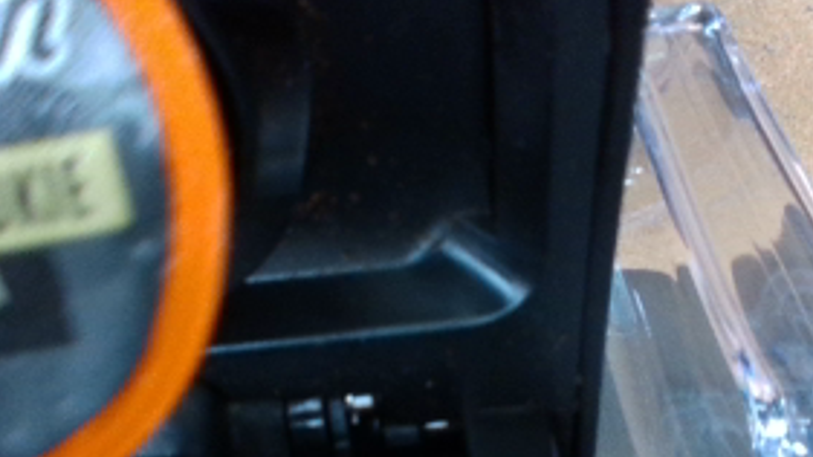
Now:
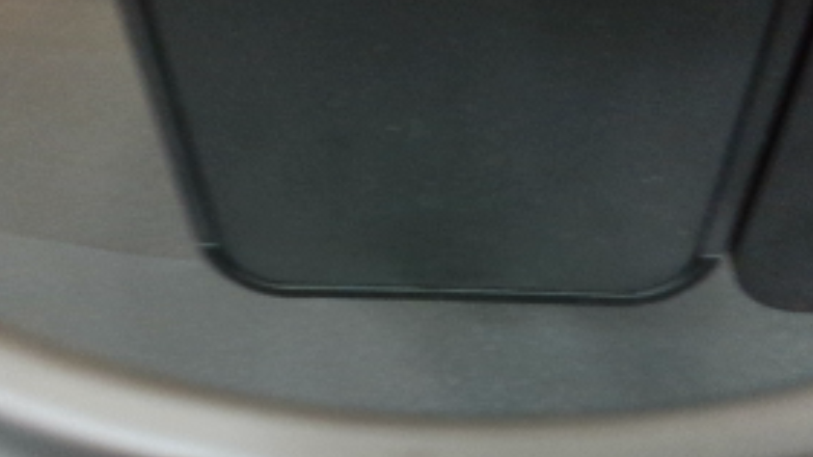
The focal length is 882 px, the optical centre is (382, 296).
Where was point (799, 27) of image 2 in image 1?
out of view
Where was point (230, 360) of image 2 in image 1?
out of view
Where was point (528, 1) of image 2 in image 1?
out of view
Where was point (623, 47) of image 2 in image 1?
out of view
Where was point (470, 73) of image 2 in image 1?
out of view
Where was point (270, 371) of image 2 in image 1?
out of view
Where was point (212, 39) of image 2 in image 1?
out of view
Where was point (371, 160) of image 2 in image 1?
out of view
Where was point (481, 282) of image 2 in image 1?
out of view
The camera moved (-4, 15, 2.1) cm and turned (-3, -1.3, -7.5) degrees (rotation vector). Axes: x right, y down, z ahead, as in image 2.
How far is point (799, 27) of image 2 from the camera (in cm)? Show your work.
Same point in image 1: out of view, so can't triangulate
Estimated depth ≈ 15.4 cm
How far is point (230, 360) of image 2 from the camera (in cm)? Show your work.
Same point in image 1: out of view, so can't triangulate
Estimated depth ≈ 33.3 cm
